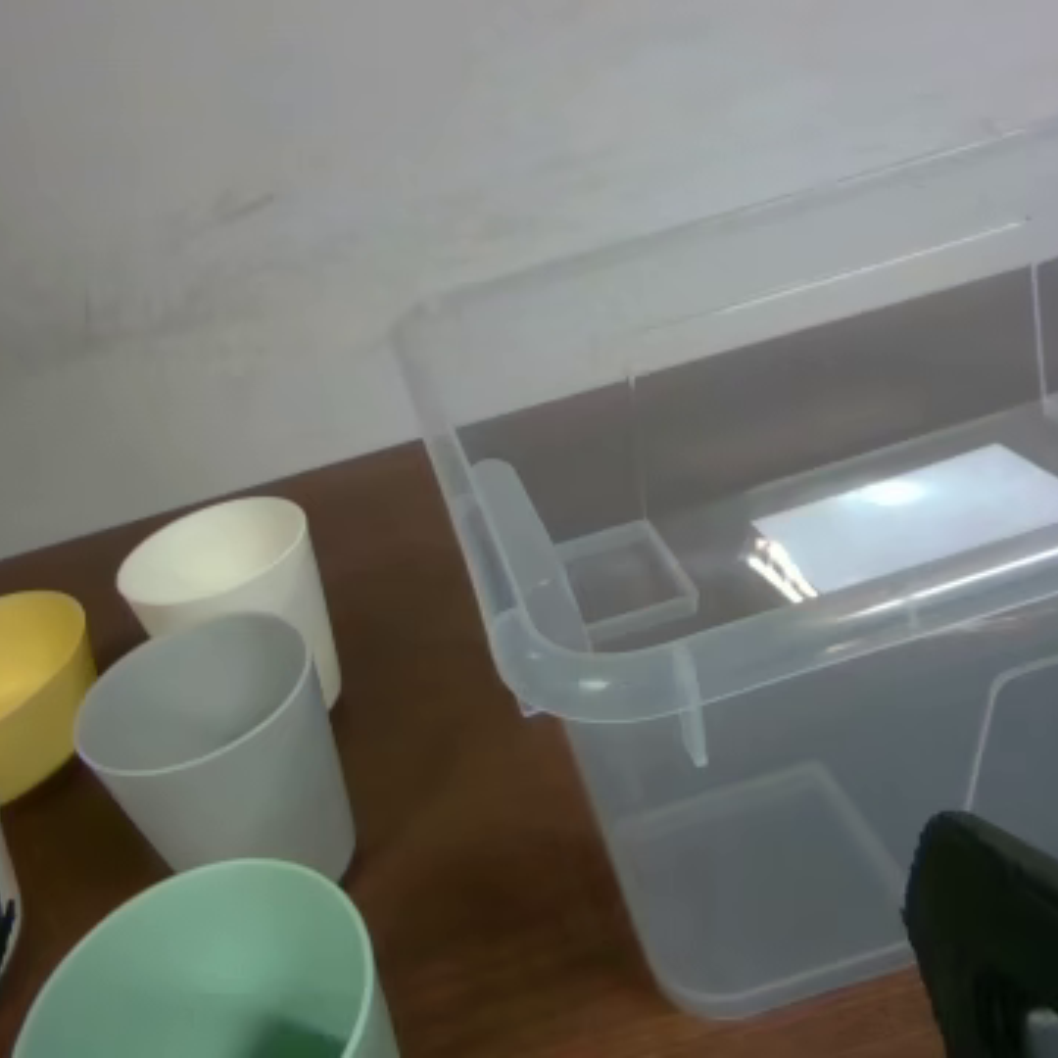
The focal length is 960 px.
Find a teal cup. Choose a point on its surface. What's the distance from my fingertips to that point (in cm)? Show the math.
Where the fingertips would meet: at (456, 869), depth ≈ 9.5 cm
Teal cup: at (221, 971), depth ≈ 23.3 cm
Forward = object depth - fingertip depth = 23.3 - 9.5 = 13.8 cm
Right of the fingertips ≈ -5.9 cm
Down from the fingertips ≈ 7.4 cm
Straight-line distance = sqrt(forward^2 + right^2 + down^2) = sqrt(13.8^2 + (-5.9)^2 + 7.4^2) = 16.7 cm
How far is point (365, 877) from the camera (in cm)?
32.6
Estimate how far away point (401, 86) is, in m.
0.535
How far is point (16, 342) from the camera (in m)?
0.573
